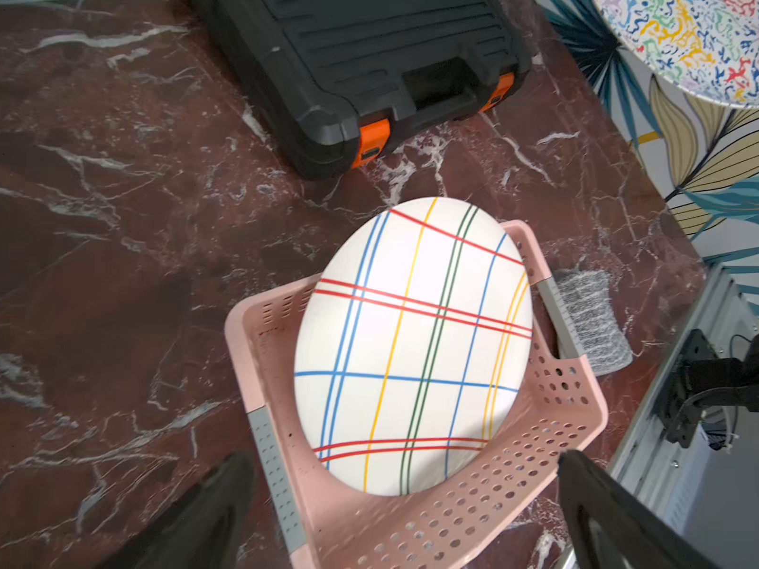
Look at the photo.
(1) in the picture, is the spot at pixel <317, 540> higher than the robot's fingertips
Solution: No.
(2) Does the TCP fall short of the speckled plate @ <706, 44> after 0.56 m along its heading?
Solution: No.
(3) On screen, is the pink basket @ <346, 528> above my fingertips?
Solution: No.
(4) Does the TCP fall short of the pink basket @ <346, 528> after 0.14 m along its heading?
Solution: No.
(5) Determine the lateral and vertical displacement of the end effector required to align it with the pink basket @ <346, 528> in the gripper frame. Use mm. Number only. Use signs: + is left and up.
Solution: (49, -208)
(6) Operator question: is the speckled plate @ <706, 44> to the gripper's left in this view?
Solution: No.
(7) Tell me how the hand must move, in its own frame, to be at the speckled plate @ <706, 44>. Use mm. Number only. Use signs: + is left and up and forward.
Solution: (-255, 135, 261)
